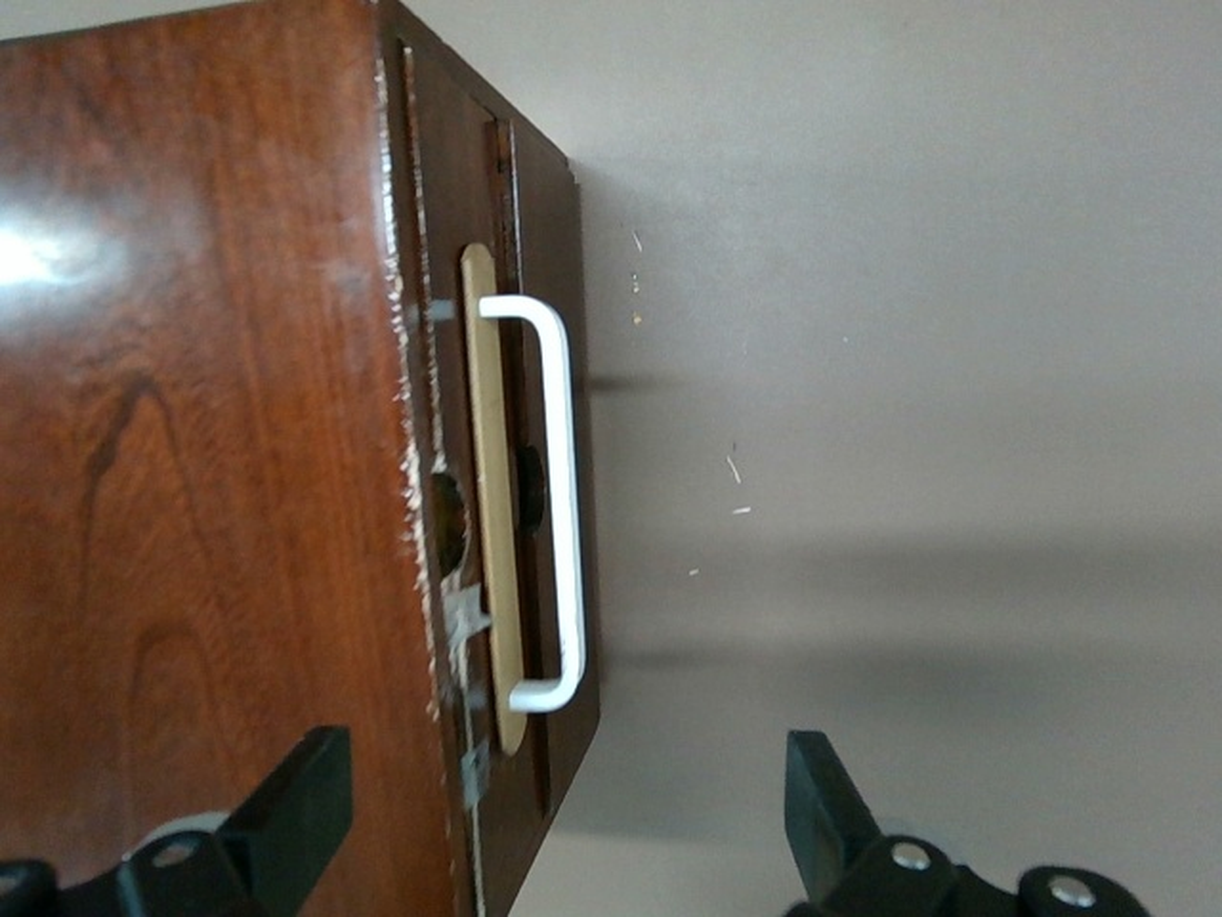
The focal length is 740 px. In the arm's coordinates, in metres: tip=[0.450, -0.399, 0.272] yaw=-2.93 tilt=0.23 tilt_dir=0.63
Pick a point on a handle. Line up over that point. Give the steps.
Handle: pixel (537, 696)
Spot straight below the gripper: (699, 486)
Gap right in the image ≈ -0.048 m
Gap up in the image ≈ -0.052 m
Image right, in the arm's axes = (cos(yaw), sin(yaw)) = (cos(-2.93), sin(-2.93)) = (-0.978, -0.210)
Image up, in the arm's axes = (-sin(yaw), cos(yaw)) = (0.210, -0.978)
Move = gap right × image right + gap up × image up = -0.048 × (-0.978, -0.210) + (-0.052) × (0.210, -0.978) = (0.036, 0.061) m
Goal = tip + move = (0.450, -0.399) + (0.036, 0.061) = (0.486, -0.338) m
Distance to move = √(0.036² + 0.061²) = 0.071 m
Lined up before the move (within 0.02 m)? 0.071 ≥ 0.02, so no
